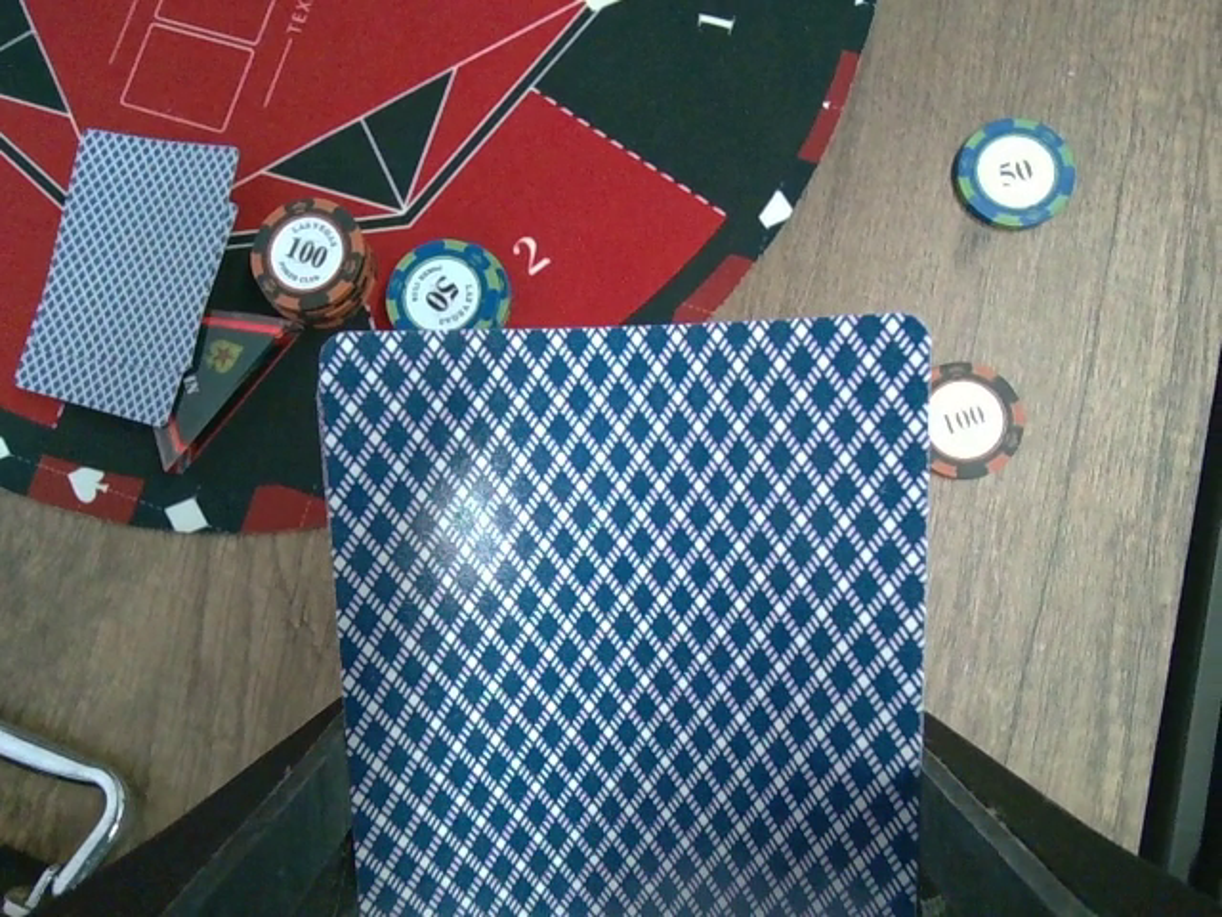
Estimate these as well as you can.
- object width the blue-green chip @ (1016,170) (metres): 0.041
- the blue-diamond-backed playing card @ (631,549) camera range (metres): 0.074
